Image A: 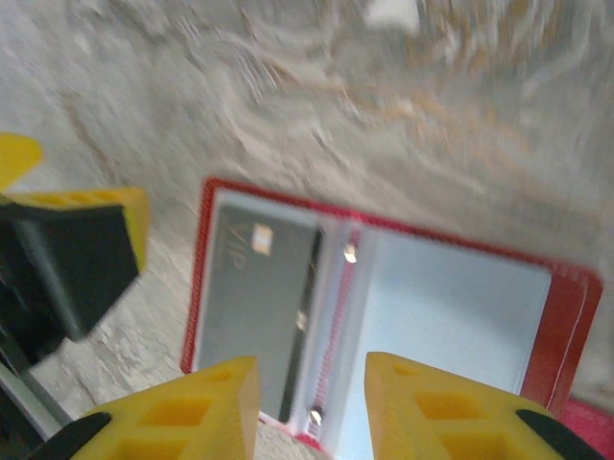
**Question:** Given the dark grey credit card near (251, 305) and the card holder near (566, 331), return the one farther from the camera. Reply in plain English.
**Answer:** Between the dark grey credit card near (251, 305) and the card holder near (566, 331), the greater distance from the camera belongs to the dark grey credit card.

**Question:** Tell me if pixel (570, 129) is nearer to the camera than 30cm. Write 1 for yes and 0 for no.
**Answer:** 1

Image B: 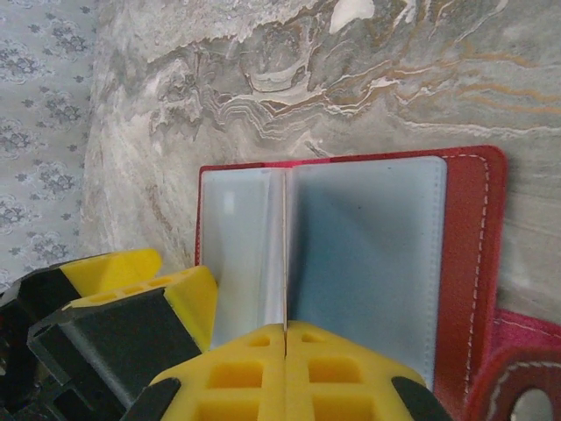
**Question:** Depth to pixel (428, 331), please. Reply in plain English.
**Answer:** Relative to the camera, pixel (428, 331) sits at a depth of 9.5cm.

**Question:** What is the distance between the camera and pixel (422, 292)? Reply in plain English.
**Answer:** Pixel (422, 292) appears at a camera distance of 9.7cm.

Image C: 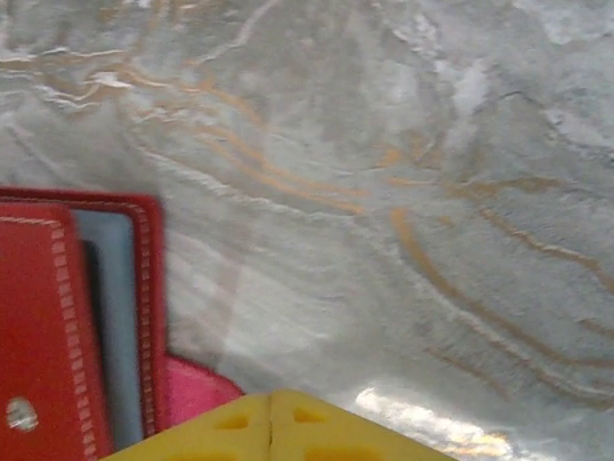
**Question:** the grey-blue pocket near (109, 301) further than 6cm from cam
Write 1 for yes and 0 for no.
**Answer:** 1

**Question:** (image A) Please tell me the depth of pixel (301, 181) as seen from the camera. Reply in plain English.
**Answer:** The camera is separated from pixel (301, 181) by 16.0cm.

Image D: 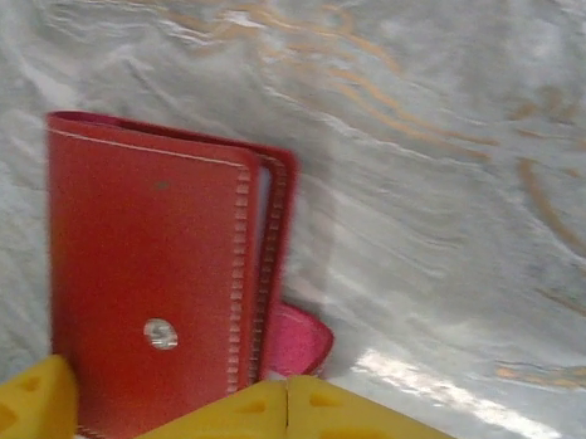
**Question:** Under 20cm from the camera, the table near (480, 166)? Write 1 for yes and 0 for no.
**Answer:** 1

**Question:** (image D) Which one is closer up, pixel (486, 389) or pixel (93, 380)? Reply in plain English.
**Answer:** Between pixel (486, 389) and pixel (93, 380), the lens is nearest to pixel (486, 389).

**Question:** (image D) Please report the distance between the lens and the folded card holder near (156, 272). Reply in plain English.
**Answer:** The depth of the folded card holder near (156, 272) is 12.4cm.

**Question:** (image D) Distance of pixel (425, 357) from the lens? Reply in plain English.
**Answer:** The estimated depth of pixel (425, 357) from the camera is 12.5cm.

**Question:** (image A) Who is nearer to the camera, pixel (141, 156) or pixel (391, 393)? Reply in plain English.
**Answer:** Pixel (141, 156) and pixel (391, 393) differ in depth, and the closer of them is pixel (391, 393).

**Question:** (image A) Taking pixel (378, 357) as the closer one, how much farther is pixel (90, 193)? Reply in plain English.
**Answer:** Seen from the camera, pixel (90, 193) lies further off than pixel (378, 357) by about 6.9cm.

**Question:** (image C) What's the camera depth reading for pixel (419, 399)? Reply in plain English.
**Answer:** The camera sees pixel (419, 399) at a depth of 11.2cm.

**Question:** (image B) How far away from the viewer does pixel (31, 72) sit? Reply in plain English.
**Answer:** The z-distance from the camera to pixel (31, 72) is 52.5cm.

